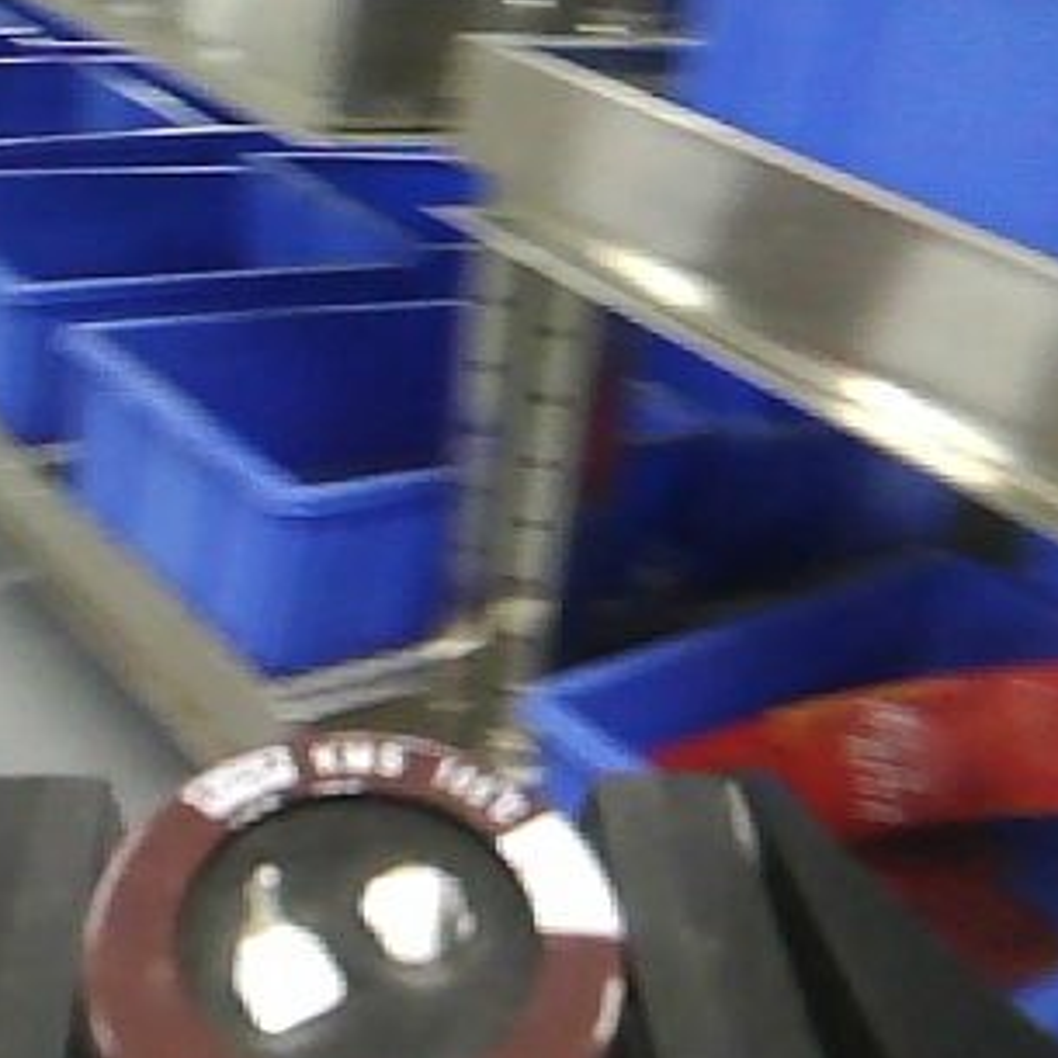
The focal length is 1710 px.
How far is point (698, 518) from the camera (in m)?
1.471
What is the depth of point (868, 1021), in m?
0.088
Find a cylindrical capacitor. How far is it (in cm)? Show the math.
Position in the image: (359, 966)
Opposite edges: (91, 1026), (615, 1026)
Apparent span = 615 − 91 = 524 px
Actual span ≈ 3.0 cm
Distance = focal length × actual span ÷ apparent span = 1710 × 3.0 ÷ 524 = 9.8 cm
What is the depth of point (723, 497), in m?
1.478
